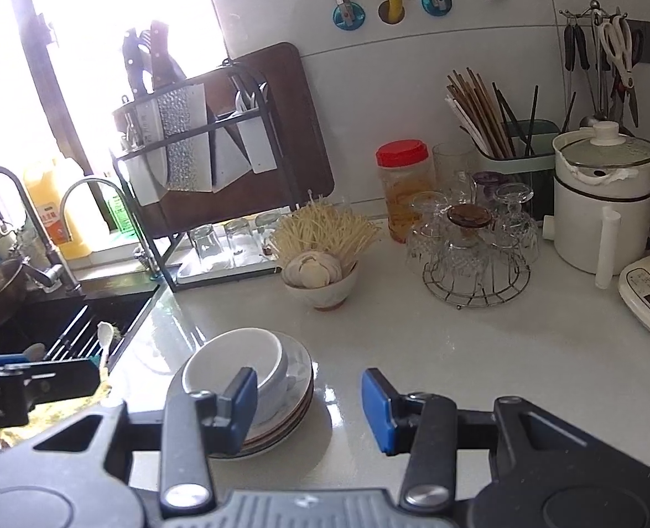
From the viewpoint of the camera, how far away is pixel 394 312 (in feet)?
1.89

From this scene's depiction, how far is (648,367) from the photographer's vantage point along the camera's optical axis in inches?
14.42

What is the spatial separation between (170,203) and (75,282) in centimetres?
40.4

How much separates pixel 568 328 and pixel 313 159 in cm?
49.6

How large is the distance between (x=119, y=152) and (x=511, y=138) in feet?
2.25

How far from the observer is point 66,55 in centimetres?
79.6

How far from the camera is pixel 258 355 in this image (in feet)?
1.55

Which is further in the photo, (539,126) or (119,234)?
(119,234)

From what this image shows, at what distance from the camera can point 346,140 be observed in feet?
2.45

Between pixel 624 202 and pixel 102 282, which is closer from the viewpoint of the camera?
pixel 624 202

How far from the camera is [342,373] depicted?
502 millimetres

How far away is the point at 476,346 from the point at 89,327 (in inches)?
33.01

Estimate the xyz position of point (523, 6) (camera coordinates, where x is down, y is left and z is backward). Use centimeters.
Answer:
(-46.0, -35.6, -55.9)

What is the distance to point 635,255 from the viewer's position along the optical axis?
0.48 meters

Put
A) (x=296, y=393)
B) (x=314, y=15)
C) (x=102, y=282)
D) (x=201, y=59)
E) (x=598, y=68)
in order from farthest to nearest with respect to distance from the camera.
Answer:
(x=102, y=282) → (x=201, y=59) → (x=314, y=15) → (x=598, y=68) → (x=296, y=393)

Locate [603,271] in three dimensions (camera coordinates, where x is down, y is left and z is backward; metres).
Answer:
(0.006, -0.379, -0.463)

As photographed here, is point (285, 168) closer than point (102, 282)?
Yes

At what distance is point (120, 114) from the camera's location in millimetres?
600

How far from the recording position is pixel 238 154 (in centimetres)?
64.8

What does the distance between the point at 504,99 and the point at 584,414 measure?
519 mm

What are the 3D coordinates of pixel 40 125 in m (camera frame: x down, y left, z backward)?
(-0.409, 0.810, -0.920)

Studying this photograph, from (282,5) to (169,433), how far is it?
742 millimetres

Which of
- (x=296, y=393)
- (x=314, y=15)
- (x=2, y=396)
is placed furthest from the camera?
(x=314, y=15)
